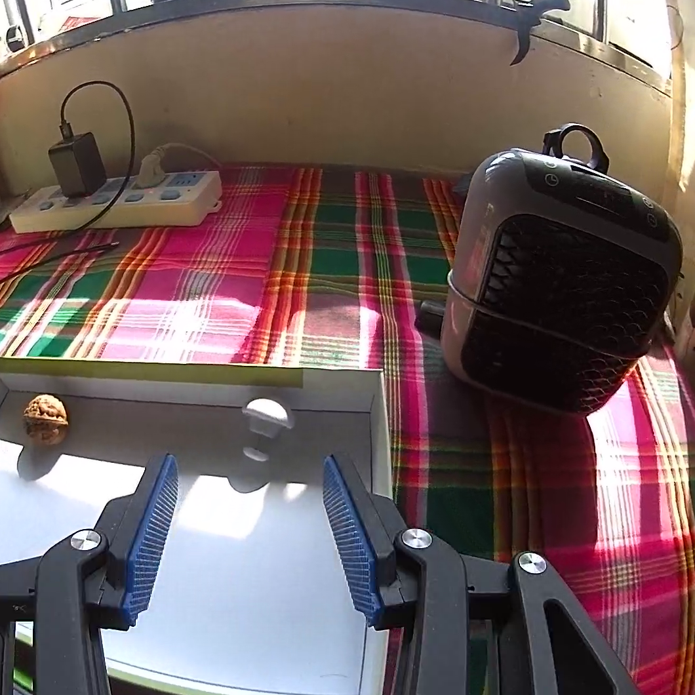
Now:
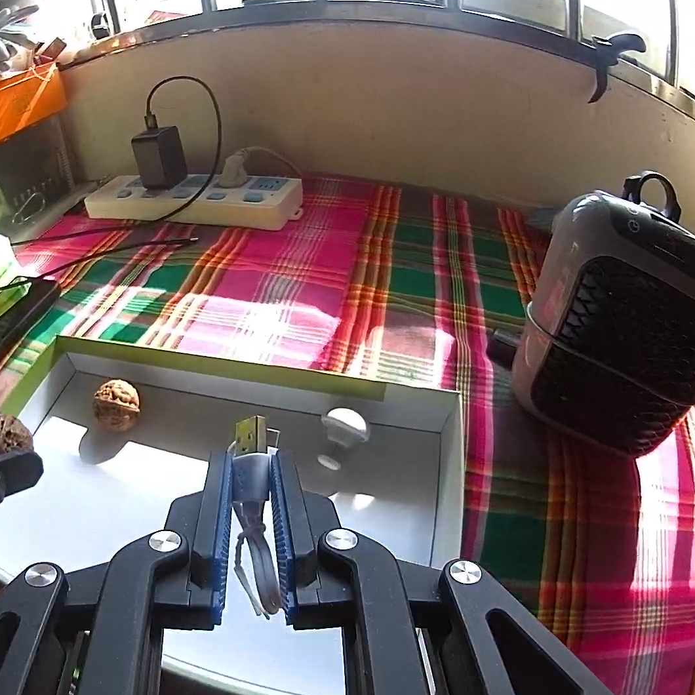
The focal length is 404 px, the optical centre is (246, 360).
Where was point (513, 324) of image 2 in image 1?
[441, 293]
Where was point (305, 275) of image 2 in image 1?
[224, 267]
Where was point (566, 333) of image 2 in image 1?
[489, 297]
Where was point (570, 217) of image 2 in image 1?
[482, 178]
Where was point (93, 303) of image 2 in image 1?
[21, 319]
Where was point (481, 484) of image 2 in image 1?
[418, 460]
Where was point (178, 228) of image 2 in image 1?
[99, 234]
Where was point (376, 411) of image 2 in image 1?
[298, 398]
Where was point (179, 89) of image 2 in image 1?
[91, 94]
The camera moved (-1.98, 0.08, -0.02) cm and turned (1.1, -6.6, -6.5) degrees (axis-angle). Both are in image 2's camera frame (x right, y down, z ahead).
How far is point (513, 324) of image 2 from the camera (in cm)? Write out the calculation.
Match in image 1: (441, 293)
Lens distortion: too large to triangulate
Depth: about 25.2 cm
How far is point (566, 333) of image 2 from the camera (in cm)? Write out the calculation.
Match in image 1: (489, 297)
Lens distortion: too large to triangulate
Depth: about 14.7 cm
